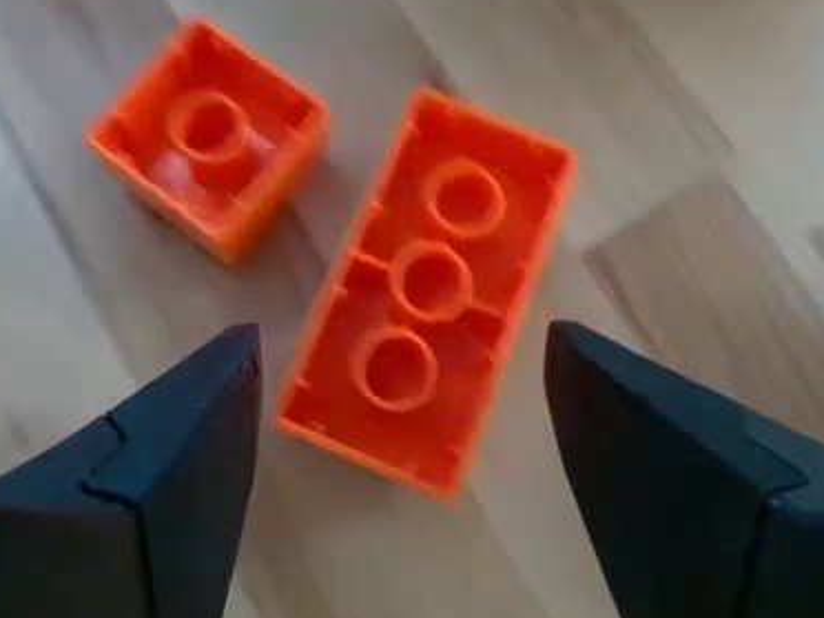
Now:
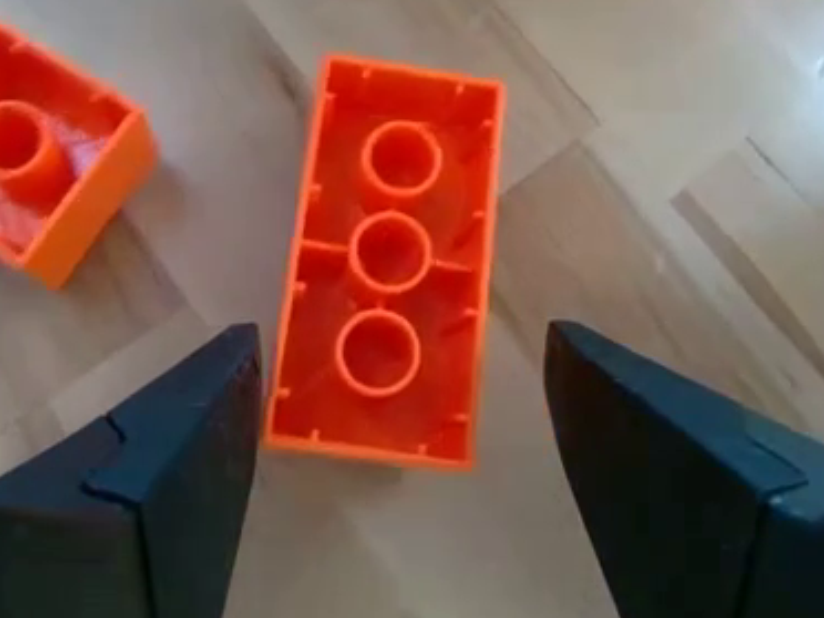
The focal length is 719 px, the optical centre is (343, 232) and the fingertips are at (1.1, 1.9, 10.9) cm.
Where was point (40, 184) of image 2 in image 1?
[230, 169]
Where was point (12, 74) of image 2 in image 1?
[214, 68]
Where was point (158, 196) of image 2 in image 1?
[327, 188]
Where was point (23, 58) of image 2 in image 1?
[226, 56]
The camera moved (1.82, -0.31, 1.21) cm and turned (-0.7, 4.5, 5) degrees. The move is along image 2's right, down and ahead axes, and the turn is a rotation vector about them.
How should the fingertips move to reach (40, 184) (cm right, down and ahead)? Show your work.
Same point in image 1: (230, 169)
Lens distortion: small
Without the rotation = (230, 169) rotated by (0.7, -4.5, -5) degrees = (166, 172)
Shift in x = 166 - 40 = 126 px
Pixels from centre = 166 - 343 = -177 px
Depth = (focal length · move right - pixels from centre · move ahead) / shift = (719 · 1.82 - (-177) · 1.21) / 126 = (1308.58 - (-214.17)) / 126 = 1522.75 / 126 = 12.1 cm
Right of the camera = (x - centre x) · depth / focal length = (40 - 343) · 12.1 / 719 = -5.1 cm
Down from the camera = (y - centre y) · depth / focal length = (184 - 232) · 12.1 / 719 = -0.8 cm
Offset = (right, down, depth) - fingertips = (-5.1, -0.8, 12.1) - (1.1, 1.9, 10.9) = (-6.2, -2.7, 1.2) cm
Between the fingers? no
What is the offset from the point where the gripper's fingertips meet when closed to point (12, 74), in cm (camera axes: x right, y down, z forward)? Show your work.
Same point in image 1: (214, 68)
Lens distortion: small
Without the rotation = (214, 68) rotated by (0.7, -4.5, -5) degrees = (140, 70)
Shift in x = 140 - 12 = 128 px
Pixels from centre = 140 - 343 = -203 px
Depth = (focal length · move right - pixels from centre · move ahead) / shift = (719 · 1.82 - (-203) · 1.21) / 128 = (1308.58 - (-245.63)) / 128 = 1554.21 / 128 = 12.1 cm
Right of the camera = (x - centre x) · depth / focal length = (12 - 343) · 12.1 / 719 = -5.6 cm
Down from the camera = (y - centre y) · depth / focal length = (74 - 232) · 12.1 / 719 = -2.7 cm
Offset = (right, down, depth) - fingertips = (-5.6, -2.7, 12.1) - (1.1, 1.9, 10.9) = (-6.7, -4.6, 1.2) cm
Between the fingers? no
